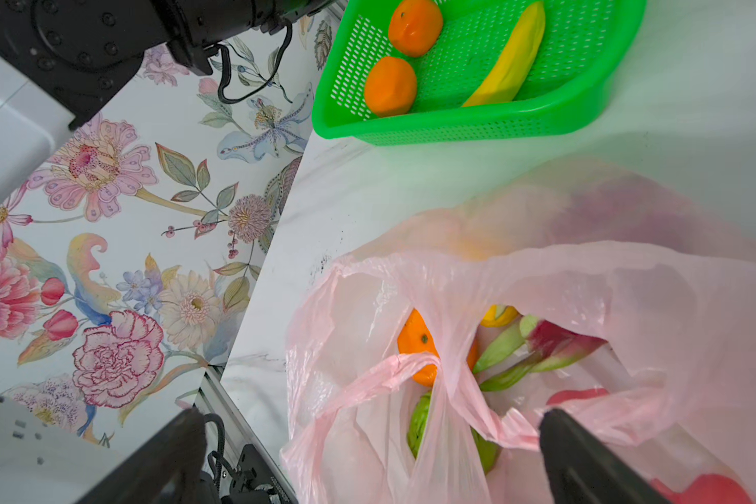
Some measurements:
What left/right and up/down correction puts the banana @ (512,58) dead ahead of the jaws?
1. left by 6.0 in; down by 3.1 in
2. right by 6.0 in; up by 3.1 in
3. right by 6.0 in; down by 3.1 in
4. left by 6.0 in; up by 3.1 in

2.

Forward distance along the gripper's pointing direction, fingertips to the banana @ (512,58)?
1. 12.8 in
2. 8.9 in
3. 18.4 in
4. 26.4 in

1.

